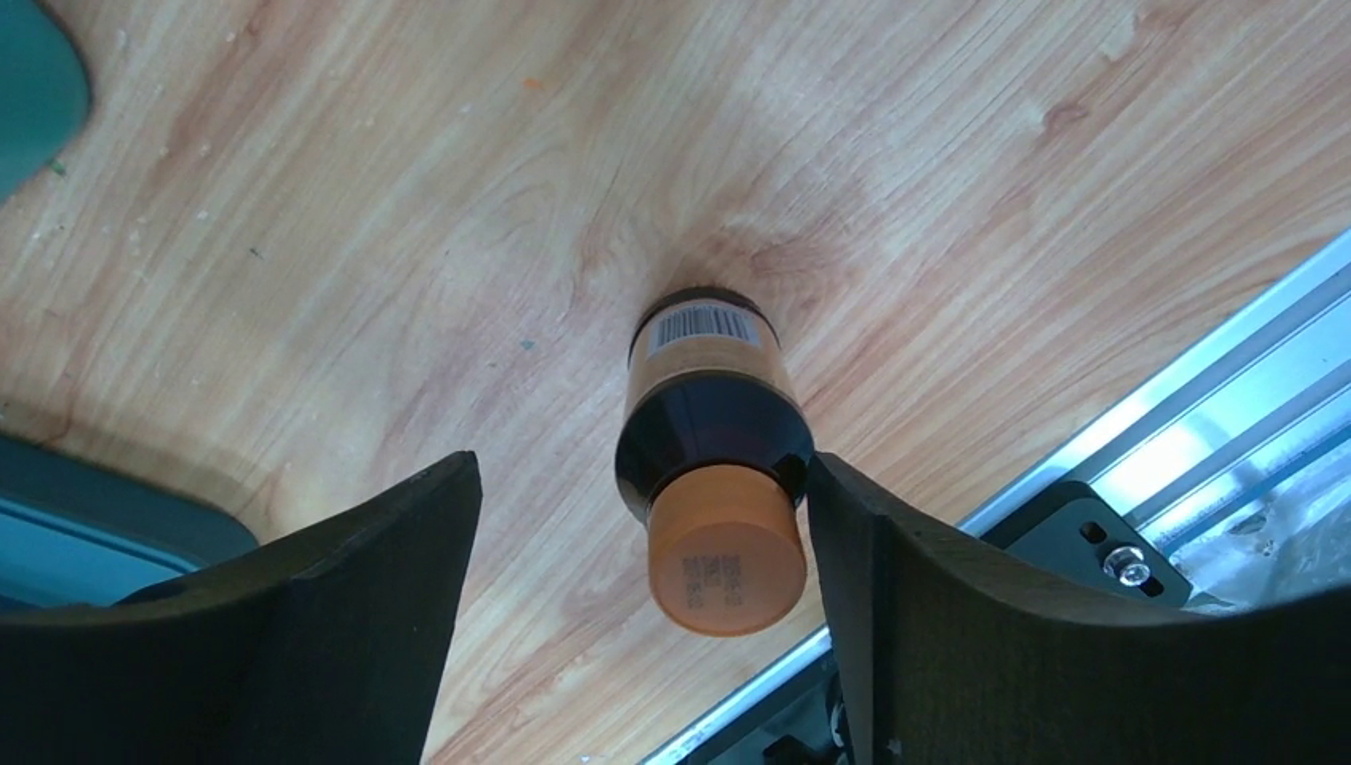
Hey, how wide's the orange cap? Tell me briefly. Maybe 0.026 m.
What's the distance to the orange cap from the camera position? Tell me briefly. Roughly 0.115 m.
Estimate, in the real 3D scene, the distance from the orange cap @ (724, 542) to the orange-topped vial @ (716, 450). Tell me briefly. Roughly 0.021 m in a straight line.
